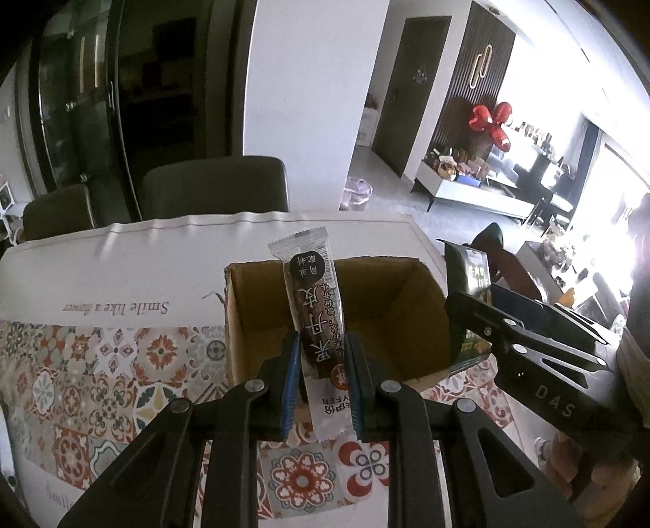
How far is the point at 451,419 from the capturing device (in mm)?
63

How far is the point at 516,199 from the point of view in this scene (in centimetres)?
226.7

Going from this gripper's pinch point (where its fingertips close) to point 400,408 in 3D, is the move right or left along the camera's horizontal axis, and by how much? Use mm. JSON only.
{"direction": "right", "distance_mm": 24}

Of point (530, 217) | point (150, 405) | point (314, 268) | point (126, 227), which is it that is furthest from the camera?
point (530, 217)

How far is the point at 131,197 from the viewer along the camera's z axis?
3.758 ft

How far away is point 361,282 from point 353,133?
114.7 cm

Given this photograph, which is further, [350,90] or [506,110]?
[506,110]

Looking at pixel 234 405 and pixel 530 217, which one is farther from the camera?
pixel 530 217

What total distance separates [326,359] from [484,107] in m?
2.70

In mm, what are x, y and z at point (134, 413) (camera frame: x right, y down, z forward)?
(-257, 188, 230)

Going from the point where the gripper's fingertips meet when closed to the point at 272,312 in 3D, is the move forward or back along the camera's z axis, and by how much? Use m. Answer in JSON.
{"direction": "forward", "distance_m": 0.179}

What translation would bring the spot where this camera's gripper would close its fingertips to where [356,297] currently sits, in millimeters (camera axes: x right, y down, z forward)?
(45, -7, 194)

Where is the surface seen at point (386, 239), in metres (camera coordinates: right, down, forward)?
(0.148, -0.085, 0.559)

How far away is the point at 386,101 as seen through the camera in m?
2.59

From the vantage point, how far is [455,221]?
2.18m

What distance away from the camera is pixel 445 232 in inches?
79.19

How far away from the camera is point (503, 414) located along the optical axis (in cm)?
30.4

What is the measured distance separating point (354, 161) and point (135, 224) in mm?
2722

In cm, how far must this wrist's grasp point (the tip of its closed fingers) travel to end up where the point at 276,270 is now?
13.9

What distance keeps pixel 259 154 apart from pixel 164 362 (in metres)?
1.12

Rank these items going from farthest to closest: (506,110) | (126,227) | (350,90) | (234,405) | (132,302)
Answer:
(506,110), (350,90), (126,227), (132,302), (234,405)

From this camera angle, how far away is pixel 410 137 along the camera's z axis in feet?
7.60

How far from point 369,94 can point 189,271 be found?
363.1cm

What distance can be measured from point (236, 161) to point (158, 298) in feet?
1.15

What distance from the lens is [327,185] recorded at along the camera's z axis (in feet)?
4.53

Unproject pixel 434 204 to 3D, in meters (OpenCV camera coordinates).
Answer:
(1.157, -0.738, 2.321)

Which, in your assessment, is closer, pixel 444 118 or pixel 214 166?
pixel 214 166
